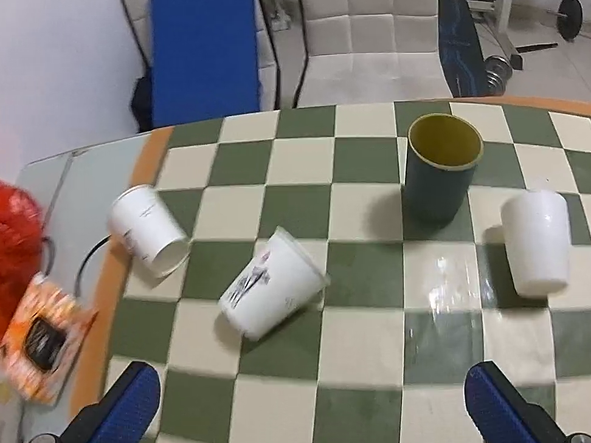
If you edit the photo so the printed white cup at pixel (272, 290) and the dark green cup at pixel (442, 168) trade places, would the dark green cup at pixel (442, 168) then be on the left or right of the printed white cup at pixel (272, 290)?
left
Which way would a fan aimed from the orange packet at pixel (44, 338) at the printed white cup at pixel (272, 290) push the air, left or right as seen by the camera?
right
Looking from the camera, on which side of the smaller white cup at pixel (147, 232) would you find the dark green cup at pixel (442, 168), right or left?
right
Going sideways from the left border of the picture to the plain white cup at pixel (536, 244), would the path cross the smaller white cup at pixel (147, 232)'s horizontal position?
yes
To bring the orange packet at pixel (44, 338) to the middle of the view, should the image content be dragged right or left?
right
